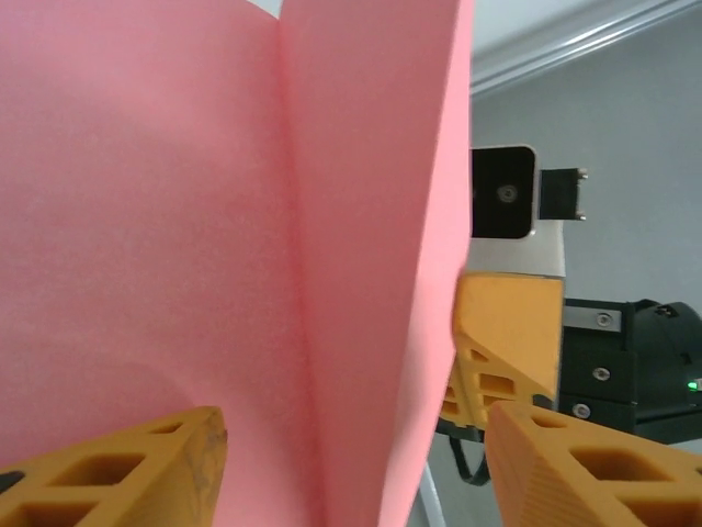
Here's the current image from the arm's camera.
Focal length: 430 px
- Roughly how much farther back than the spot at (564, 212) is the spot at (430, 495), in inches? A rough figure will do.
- Approx. 21 in.
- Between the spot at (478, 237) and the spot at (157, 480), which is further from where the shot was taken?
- The spot at (478, 237).
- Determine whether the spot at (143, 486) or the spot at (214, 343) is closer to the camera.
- The spot at (143, 486).
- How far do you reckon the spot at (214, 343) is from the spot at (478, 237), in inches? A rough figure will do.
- Approx. 5 in.
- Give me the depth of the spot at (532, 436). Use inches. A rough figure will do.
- Approx. 3 in.
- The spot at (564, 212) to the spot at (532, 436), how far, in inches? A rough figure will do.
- Approx. 5 in.
